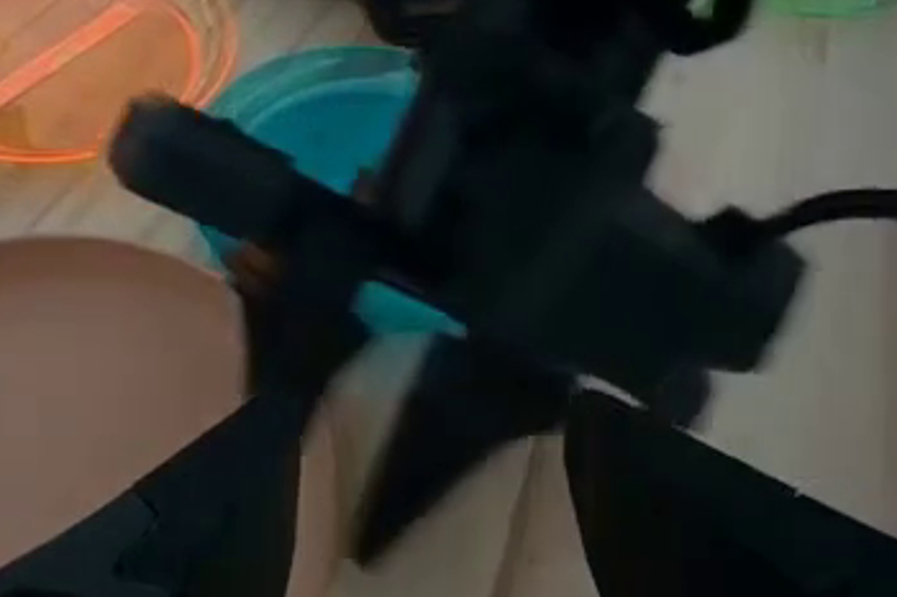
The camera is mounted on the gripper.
If a crop mistakenly cut the translucent orange plate near 52,24 out of the photo, which half was kept, right or left?

right

Which side of the photo is the translucent orange plate near 52,24 on, right or left?

left

